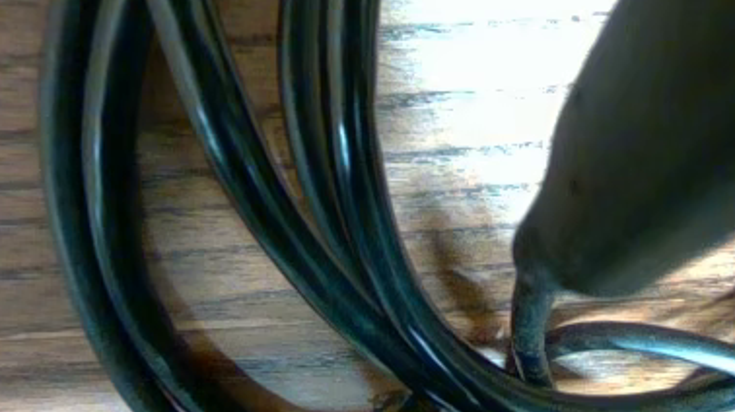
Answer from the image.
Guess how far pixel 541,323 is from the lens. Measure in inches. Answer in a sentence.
The range from the camera to pixel 541,323 is 3.4 inches.

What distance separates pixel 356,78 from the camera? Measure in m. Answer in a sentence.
From the viewpoint of this photo, pixel 356,78 is 0.069 meters away.

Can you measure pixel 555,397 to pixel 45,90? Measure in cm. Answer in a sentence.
Between pixel 555,397 and pixel 45,90, the distance is 7.3 centimeters.

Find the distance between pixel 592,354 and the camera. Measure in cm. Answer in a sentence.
Seen from the camera, pixel 592,354 lies at a depth of 9.3 centimeters.

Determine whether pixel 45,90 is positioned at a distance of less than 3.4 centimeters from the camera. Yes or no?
no

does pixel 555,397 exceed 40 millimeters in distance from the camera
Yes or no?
yes

